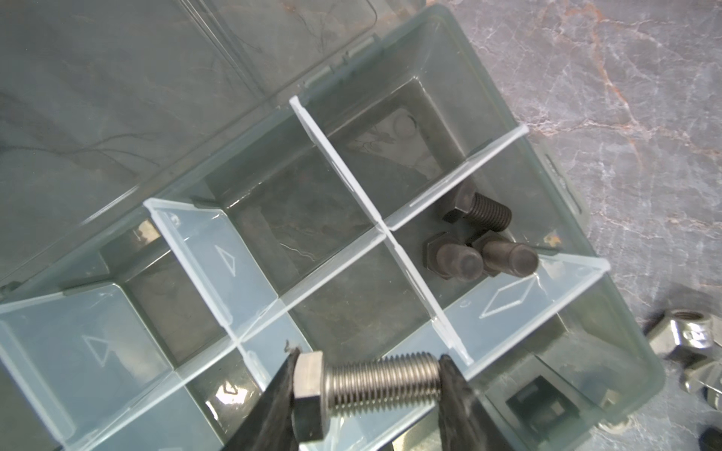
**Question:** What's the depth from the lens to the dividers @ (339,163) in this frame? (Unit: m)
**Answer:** 0.099 metres

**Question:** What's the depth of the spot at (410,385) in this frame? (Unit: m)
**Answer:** 0.081 metres

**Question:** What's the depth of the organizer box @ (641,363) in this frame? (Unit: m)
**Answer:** 0.122 metres

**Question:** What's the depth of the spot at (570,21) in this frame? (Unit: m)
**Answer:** 0.167 metres

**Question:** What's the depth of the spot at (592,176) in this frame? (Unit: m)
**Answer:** 0.167 metres

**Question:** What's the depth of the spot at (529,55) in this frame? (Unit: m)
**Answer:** 0.165 metres

